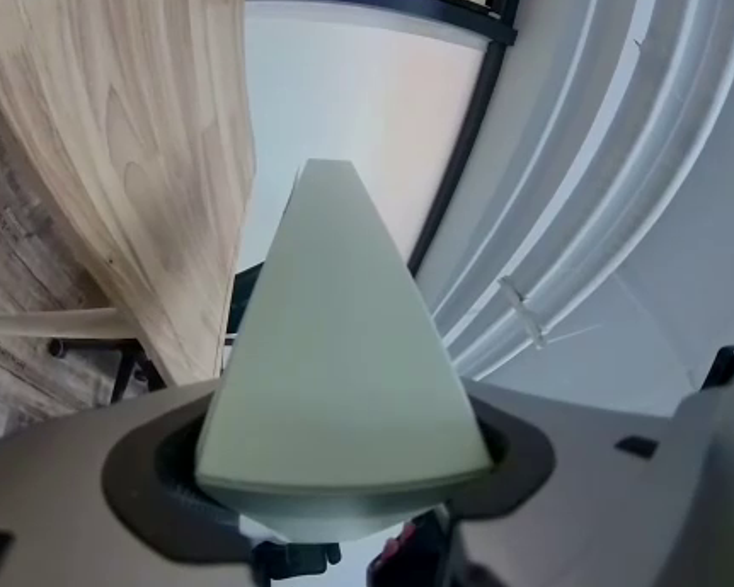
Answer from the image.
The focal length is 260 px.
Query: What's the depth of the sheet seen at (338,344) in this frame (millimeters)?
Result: 97 millimeters
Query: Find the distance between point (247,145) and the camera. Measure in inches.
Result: 22.8 inches
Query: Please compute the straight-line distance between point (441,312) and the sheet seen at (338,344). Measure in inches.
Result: 74.8 inches
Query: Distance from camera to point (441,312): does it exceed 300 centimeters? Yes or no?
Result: No
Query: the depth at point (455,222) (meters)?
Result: 1.388 meters
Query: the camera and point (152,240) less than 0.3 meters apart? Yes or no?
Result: Yes
